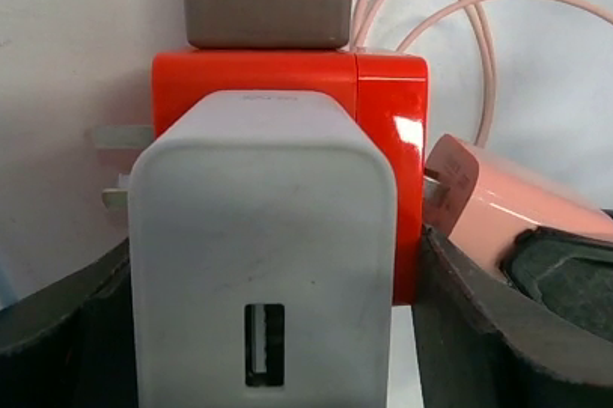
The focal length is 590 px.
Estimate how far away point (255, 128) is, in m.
0.083
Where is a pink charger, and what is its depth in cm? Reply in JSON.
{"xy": [487, 199], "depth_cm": 14.2}
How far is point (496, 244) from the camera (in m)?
0.144
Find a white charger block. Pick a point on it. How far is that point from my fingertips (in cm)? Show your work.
Where the fingertips would meet: pixel (299, 235), depth ≈ 14.9 cm
White charger block: pixel (262, 197), depth ≈ 7.9 cm
Ahead = object depth - fingertip depth = 7.9 - 14.9 = -7.0 cm
Right of the fingertips ≈ -0.2 cm
Down from the fingertips ≈ -1.3 cm
Total distance = sqrt(ahead^2 + right^2 + down^2) = sqrt((-7.0)^2 + (-0.2)^2 + (-1.3)^2) = 7.1 cm
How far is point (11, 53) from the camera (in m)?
0.145
